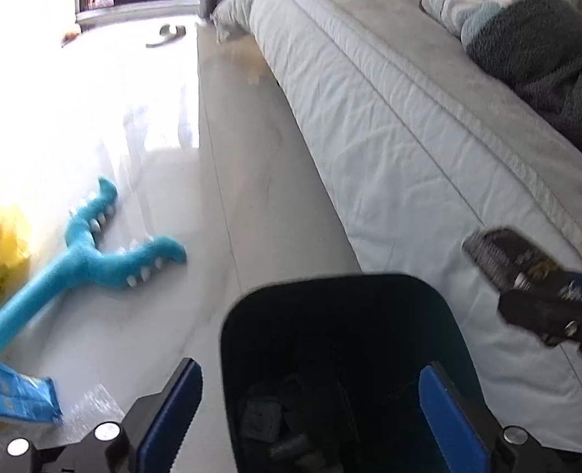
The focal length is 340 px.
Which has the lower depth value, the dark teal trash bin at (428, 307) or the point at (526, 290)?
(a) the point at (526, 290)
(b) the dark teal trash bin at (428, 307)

a

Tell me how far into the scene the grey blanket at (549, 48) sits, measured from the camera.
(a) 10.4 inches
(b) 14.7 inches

a

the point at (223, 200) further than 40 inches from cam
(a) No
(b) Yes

a

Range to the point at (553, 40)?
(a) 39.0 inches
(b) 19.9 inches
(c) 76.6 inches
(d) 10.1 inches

d

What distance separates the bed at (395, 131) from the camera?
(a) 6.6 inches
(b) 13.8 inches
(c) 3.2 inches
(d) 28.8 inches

b

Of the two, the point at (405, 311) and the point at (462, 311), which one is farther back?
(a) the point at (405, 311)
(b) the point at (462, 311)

a

